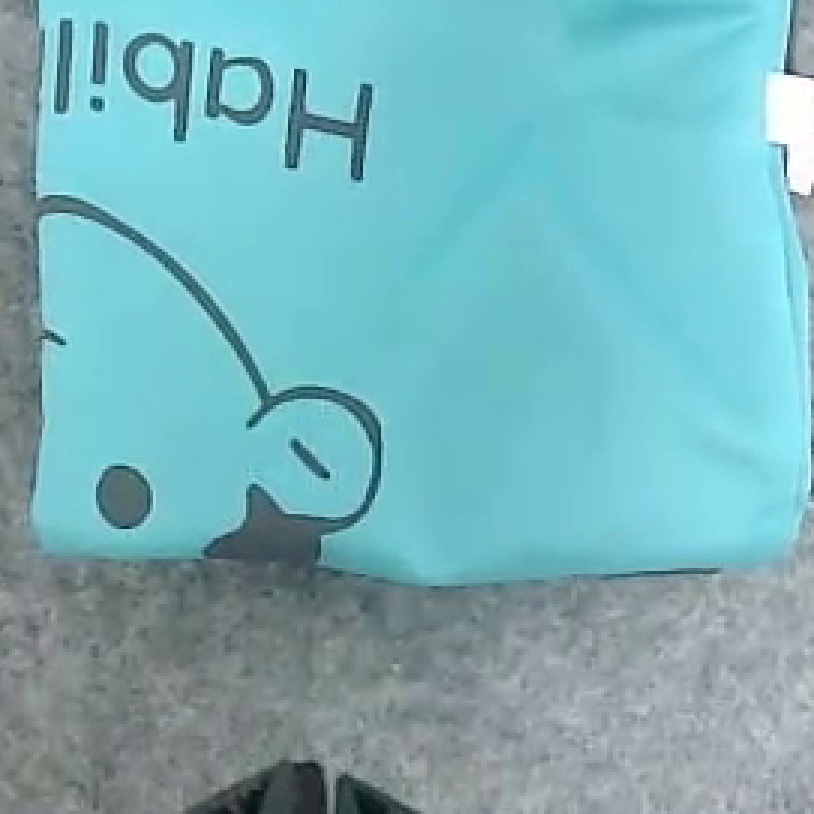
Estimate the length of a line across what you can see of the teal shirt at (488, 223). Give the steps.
True size ≈ 13.9 cm
Edge pixels: (40, 223), (794, 223)
Size in pixels = 794 − 40 = 754 px
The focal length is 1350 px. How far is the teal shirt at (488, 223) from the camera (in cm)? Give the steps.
Depth = focal length × true size / size in pixels = 1350 × 13.9 / 754 = 24.9 cm
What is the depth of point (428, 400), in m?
0.251
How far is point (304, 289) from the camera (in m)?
0.254
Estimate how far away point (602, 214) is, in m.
0.259
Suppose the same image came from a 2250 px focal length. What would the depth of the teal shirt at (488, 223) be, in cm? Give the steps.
Depth = focal length × true size / size in pixels = 2250 × 13.9 / 754 = 41.5 cm
